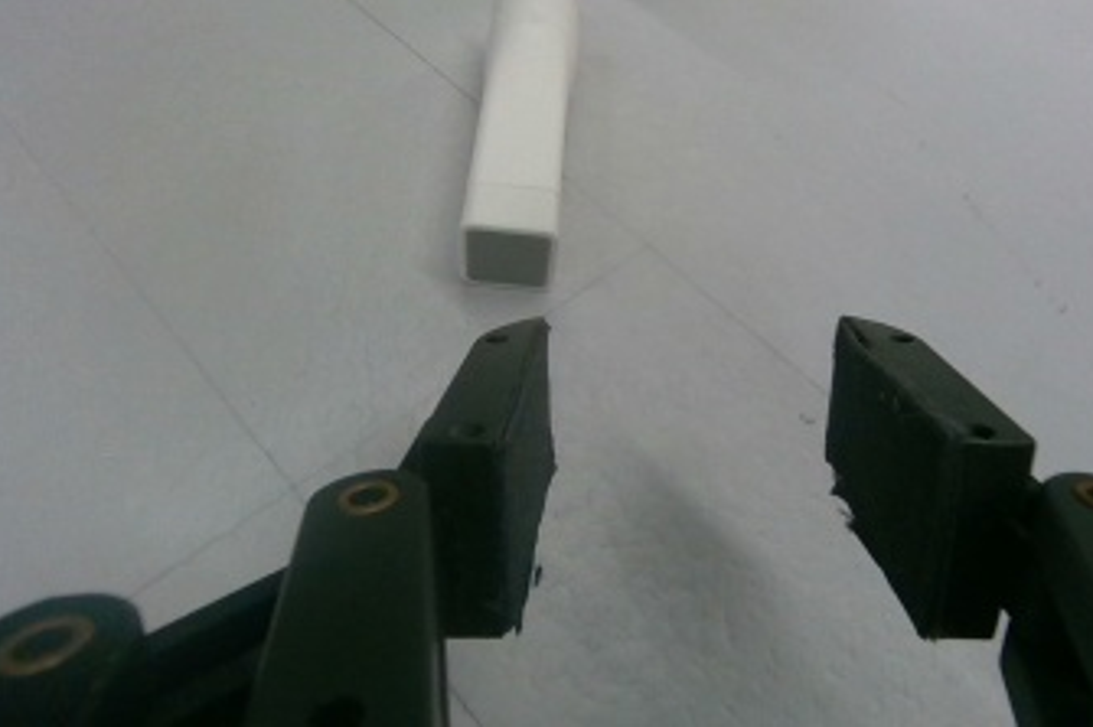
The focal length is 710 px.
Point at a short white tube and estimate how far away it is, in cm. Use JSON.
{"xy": [530, 53], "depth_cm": 17.0}
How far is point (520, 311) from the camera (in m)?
0.154
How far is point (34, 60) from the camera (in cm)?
17.4
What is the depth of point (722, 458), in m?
0.142
